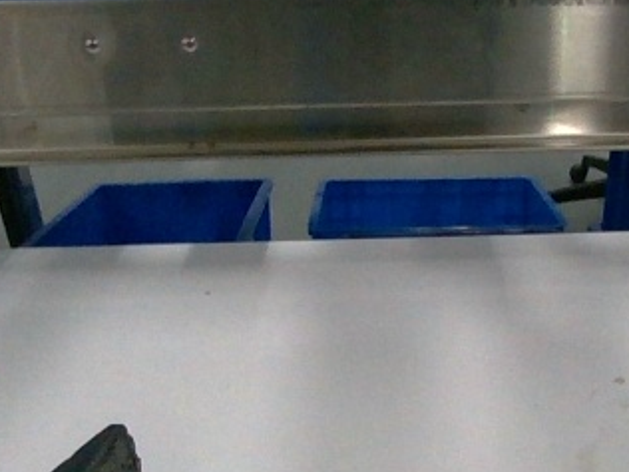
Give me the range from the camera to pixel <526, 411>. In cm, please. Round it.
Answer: 41 centimeters
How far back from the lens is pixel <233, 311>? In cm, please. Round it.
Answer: 52 centimeters
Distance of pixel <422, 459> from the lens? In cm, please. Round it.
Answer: 38 centimeters
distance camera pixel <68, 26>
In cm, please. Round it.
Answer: 50 centimeters
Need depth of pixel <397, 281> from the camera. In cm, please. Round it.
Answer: 54 centimeters
